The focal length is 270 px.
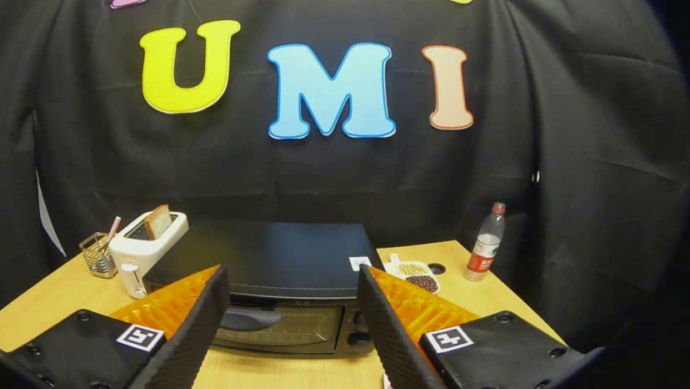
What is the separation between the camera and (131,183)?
23.22 inches

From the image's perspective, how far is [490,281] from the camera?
56.7 cm

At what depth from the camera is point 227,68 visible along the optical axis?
22.61 inches

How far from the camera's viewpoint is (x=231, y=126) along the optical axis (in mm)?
622

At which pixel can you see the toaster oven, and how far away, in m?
[270,275], 0.318 m

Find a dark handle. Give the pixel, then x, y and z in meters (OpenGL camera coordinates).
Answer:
(248, 320), at (-0.093, -0.157, -0.242)

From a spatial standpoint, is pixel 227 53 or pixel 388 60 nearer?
pixel 227 53

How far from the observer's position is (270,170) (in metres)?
0.68

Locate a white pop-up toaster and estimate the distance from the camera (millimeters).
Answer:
(145,241), 375 millimeters

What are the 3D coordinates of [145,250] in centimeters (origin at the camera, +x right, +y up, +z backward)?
(-32.3, -12.3, -34.9)

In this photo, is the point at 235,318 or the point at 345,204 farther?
the point at 345,204

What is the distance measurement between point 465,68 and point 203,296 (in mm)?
915

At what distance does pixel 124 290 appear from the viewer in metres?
0.41

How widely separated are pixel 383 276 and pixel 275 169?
595 millimetres

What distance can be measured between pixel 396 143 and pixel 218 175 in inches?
19.43

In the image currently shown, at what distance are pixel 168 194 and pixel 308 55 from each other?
585mm

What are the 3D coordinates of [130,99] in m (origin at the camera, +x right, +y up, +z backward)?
(-0.591, 0.285, -0.522)

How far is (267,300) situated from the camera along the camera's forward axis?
276mm

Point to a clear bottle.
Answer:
(486, 241)

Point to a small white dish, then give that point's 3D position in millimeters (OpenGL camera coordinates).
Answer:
(414,271), at (172, -216, -613)

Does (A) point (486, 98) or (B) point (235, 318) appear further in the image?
(A) point (486, 98)

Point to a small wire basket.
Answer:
(97, 255)

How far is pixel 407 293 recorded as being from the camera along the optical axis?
11.5 cm
